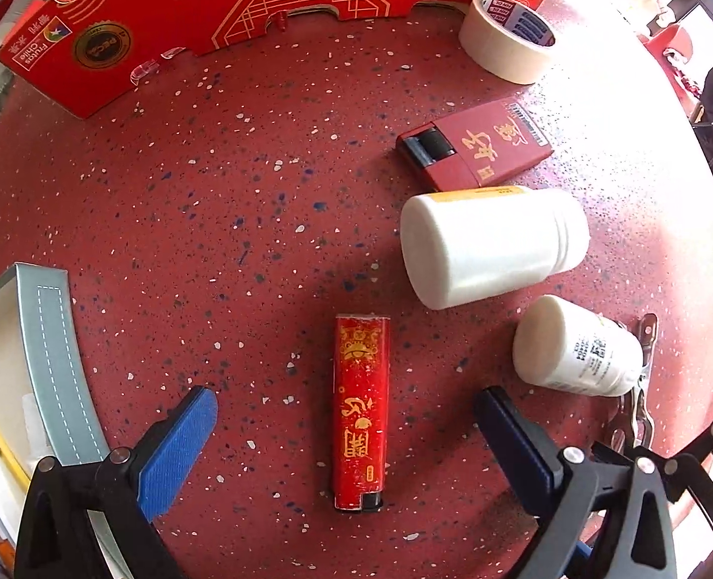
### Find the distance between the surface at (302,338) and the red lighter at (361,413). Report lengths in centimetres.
3.7 cm

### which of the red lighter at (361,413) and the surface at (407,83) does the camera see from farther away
The surface at (407,83)

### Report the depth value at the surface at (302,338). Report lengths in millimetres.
116 mm

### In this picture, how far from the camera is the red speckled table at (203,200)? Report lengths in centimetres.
11.9 cm

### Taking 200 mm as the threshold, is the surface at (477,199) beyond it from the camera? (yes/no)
No

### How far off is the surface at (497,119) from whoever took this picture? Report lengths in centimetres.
11.0 cm

